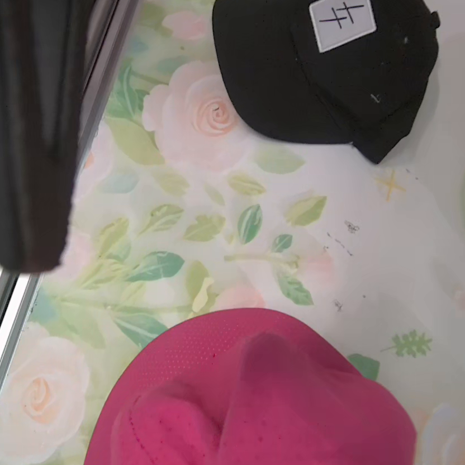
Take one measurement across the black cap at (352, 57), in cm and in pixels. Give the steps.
Real size ≈ 19.8 cm
Edges: (233, 105), (438, 24)
Size in pixels = √((438 - 233)² + (105 - 24)²) = 220 px
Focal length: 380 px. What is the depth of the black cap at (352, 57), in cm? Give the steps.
Depth = focal length · real size / size in pixels = 380 · 19.8 / 220 = 34.2 cm
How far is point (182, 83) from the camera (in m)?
0.352
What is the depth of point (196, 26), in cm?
37.1
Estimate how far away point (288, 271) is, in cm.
31.8
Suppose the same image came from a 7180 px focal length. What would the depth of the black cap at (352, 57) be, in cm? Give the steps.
Depth = focal length · real size / size in pixels = 7180 · 19.8 / 220 = 646.2 cm
